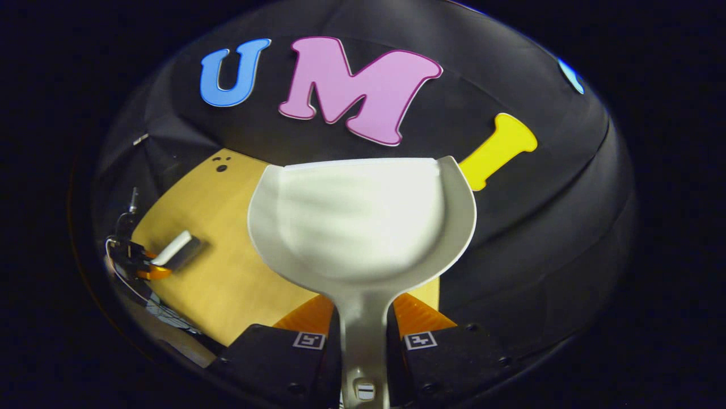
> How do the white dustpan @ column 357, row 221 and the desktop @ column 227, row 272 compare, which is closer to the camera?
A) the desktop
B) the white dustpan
B
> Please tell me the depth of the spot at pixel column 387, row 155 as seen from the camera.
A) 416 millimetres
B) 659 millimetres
A
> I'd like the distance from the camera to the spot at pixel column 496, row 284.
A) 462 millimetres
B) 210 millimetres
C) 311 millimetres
A
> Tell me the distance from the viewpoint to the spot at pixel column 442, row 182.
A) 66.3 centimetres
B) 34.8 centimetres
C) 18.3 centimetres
C
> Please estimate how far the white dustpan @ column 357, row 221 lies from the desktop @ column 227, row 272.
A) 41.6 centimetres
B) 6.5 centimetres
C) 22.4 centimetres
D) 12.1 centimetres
A
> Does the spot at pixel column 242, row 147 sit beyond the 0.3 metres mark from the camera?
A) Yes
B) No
A
